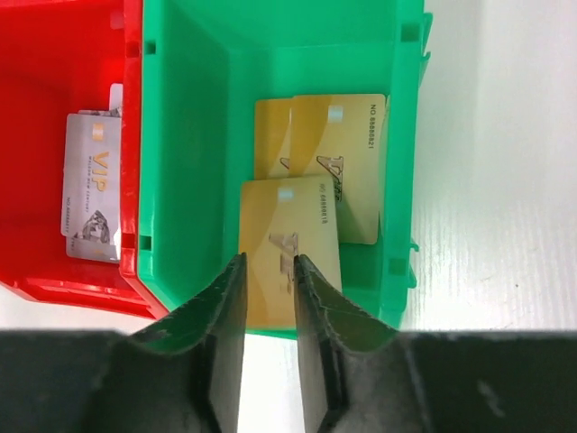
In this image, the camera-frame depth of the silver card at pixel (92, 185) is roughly 10.2 in.
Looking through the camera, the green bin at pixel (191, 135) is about 7.8 in away.
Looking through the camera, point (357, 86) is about 8.9 in away.
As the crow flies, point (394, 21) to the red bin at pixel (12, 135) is 8.8 in.
